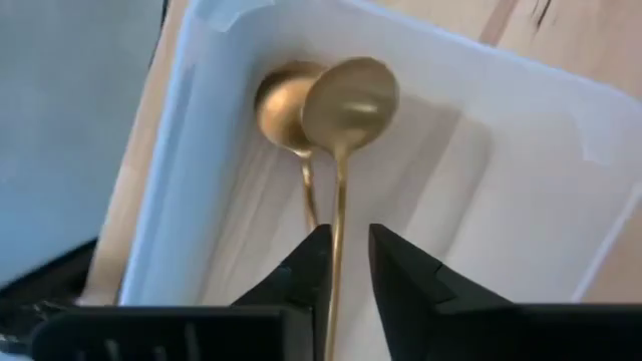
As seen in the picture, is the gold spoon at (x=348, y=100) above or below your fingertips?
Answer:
Above.
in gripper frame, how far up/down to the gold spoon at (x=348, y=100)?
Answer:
Up: 1.7 in.
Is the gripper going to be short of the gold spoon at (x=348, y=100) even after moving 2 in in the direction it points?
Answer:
No.
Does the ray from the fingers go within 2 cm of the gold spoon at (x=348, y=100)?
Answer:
No.
